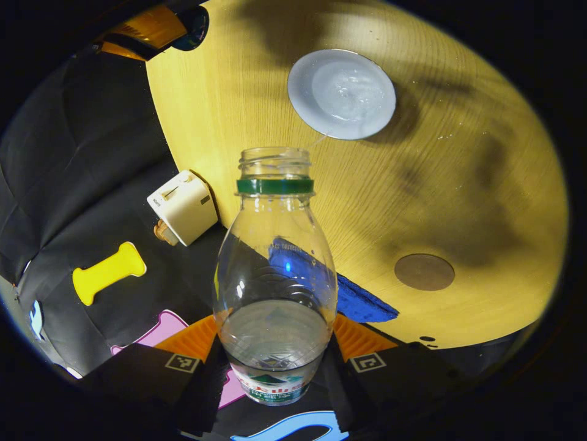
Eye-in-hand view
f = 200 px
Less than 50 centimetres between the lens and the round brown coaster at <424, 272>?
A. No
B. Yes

B

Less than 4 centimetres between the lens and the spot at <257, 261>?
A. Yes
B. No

B

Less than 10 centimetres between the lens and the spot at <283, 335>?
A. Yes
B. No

A

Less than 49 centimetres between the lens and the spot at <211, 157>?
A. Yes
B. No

A

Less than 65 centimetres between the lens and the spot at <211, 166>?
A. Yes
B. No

A

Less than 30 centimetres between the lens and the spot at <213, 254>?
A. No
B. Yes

A

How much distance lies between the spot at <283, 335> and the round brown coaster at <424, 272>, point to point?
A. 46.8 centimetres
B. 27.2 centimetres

B

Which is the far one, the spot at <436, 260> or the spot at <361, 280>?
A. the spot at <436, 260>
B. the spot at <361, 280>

B

